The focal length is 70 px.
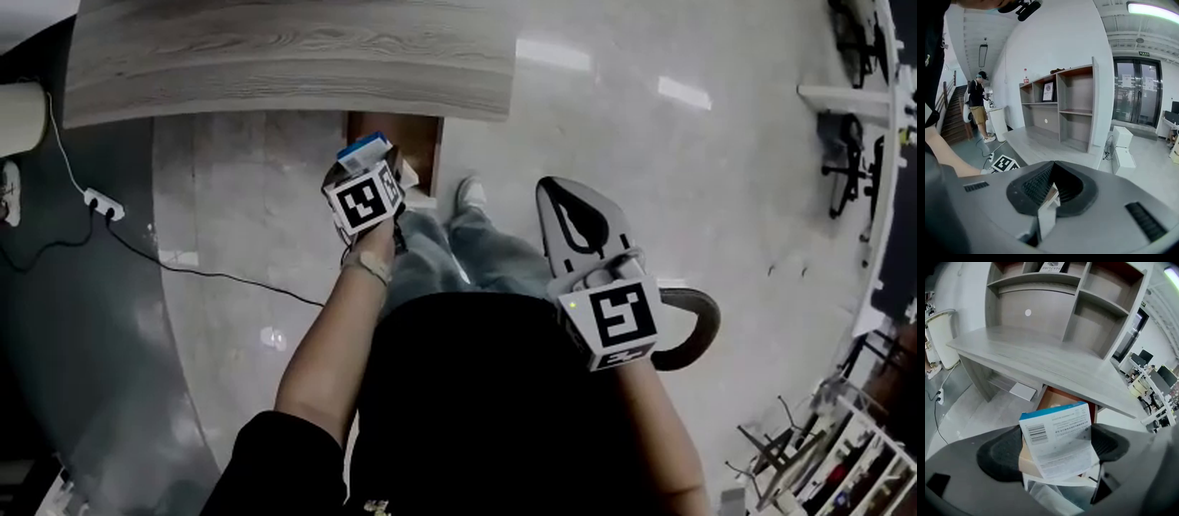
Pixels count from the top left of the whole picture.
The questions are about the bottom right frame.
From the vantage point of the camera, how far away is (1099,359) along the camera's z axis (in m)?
0.335

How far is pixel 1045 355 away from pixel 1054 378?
103 mm

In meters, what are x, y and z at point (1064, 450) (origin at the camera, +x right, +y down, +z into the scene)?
(0.014, 0.073, 0.073)

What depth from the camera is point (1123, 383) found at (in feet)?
0.771

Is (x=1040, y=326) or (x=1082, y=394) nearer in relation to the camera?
(x=1082, y=394)

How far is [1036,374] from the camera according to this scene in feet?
0.485

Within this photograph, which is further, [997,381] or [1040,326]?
[997,381]

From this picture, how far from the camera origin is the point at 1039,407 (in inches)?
8.77

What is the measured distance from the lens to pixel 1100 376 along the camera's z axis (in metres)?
0.210

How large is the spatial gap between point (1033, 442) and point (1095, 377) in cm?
21.8

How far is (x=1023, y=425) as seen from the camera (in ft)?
0.228

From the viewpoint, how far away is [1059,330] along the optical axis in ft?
1.386

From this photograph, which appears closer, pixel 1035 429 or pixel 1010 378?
pixel 1035 429

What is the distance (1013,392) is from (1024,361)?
0.530m

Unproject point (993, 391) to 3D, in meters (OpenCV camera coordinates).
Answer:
(-0.724, 0.028, 0.795)

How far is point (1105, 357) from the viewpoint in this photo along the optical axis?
337mm
